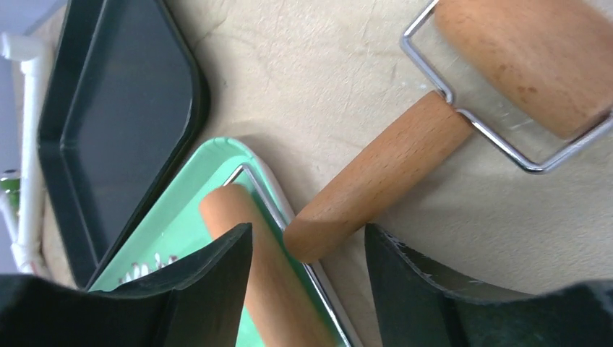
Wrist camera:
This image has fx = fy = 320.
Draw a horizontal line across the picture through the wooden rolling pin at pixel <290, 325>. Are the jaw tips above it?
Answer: Yes.
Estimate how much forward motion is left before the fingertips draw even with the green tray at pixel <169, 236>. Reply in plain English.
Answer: Measured along the approach axis, the fingertips are short of the green tray by 6.2 centimetres.
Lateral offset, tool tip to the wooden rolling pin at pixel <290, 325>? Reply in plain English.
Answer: The lateral move that lines the hand up with the wooden rolling pin at pixel <290, 325> is 0.9 centimetres left.
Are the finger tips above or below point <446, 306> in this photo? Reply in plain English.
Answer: In the photo, the finger tips are above point <446, 306>.
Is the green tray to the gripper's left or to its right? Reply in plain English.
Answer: Aligning the TCP with the green tray requires a shift to the left.
